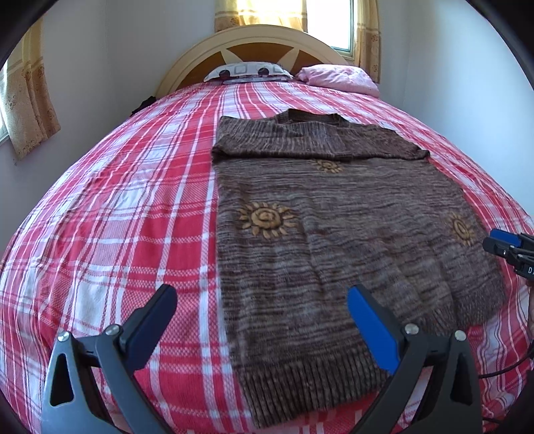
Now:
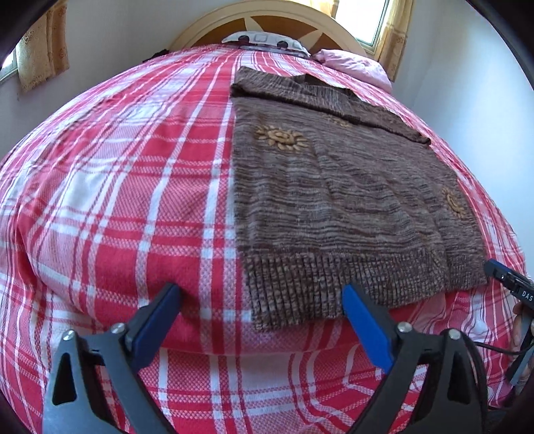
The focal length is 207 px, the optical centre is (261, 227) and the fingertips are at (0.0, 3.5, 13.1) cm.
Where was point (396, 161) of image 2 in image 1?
[395, 202]
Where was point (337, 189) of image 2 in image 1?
[328, 278]
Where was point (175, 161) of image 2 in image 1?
[165, 272]
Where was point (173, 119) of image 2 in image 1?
[157, 209]
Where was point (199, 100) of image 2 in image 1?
[182, 174]
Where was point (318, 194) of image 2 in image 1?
[307, 293]
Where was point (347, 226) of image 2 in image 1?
[337, 324]
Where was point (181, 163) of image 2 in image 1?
[170, 274]
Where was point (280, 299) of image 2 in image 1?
[272, 406]
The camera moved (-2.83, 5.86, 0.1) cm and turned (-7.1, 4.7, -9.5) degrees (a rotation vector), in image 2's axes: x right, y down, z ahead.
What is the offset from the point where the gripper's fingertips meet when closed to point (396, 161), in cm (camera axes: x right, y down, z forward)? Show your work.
Match in image 1: (395, 202)
Lens distortion: too large to triangulate
Depth by eye ≈ 22.6 cm
Right of the camera ≈ 18.3 cm
Down from the camera ≈ -9.0 cm
Offset = (right, down, depth) - fingertips = (18.3, -9.0, 22.6) - (0.0, 3.5, 13.1) = (18.3, -12.5, 9.5) cm
If I closed now, would that point be between the fingertips? no
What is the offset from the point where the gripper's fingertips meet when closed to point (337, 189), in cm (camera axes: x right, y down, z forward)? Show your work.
Match in image 1: (328, 278)
Lens distortion: too large to triangulate
Depth by eye ≈ 15.9 cm
Right of the camera ≈ 6.2 cm
Down from the camera ≈ -3.1 cm
Offset = (right, down, depth) - fingertips = (6.2, -3.1, 15.9) - (0.0, 3.5, 13.1) = (6.2, -6.6, 2.8) cm
If I closed now, would that point be between the fingertips? no
